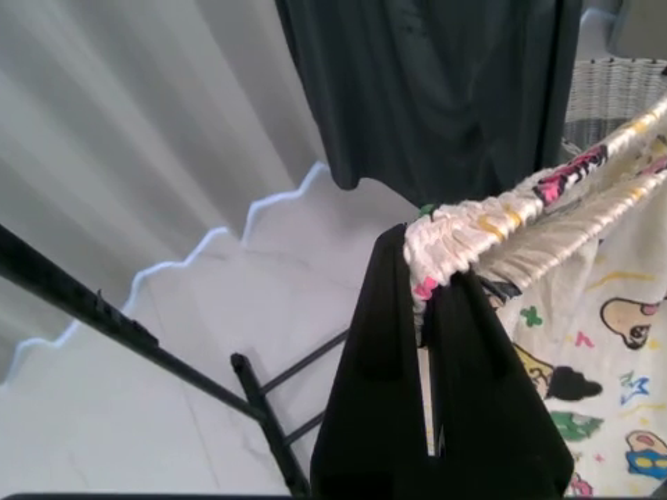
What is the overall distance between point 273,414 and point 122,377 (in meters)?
0.457

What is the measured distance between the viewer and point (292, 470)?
96.3 cm

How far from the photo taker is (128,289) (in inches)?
54.70

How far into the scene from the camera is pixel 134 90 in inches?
41.05

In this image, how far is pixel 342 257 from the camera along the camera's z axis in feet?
4.181

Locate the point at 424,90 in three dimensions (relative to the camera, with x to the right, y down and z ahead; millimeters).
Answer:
(120, -207, 579)

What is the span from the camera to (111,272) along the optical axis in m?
1.340

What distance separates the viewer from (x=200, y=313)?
51.30 inches

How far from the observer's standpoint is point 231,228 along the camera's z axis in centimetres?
139.7

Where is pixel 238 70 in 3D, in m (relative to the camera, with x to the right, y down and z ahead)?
(-0.229, -0.440, 1.123)

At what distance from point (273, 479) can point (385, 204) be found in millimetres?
781

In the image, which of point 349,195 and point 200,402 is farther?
point 349,195

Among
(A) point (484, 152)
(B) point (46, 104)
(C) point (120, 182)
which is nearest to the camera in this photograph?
(A) point (484, 152)

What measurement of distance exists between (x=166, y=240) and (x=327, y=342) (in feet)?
1.894

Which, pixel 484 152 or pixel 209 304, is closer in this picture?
pixel 484 152

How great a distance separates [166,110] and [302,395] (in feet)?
2.487

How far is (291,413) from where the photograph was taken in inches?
41.96

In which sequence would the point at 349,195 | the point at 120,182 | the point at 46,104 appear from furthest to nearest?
the point at 349,195 → the point at 120,182 → the point at 46,104

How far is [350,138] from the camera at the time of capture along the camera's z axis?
75.5cm

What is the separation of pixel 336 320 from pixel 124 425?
590 millimetres

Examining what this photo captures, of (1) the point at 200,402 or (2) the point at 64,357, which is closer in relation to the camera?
(1) the point at 200,402

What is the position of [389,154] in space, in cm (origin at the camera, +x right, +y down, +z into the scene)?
(9.6, -15.8, 74.8)

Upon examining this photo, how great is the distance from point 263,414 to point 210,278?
47.8 cm
